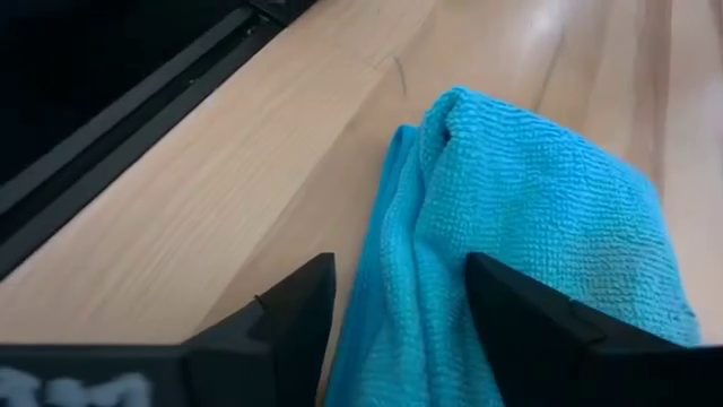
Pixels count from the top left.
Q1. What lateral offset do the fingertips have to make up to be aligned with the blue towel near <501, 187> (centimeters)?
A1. 3.3 cm to the right.

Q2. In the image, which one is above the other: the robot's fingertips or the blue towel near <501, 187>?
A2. The blue towel near <501, 187>.

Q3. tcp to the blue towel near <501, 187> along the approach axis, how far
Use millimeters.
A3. Around 13 mm.

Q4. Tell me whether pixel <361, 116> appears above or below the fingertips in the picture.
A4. Above.

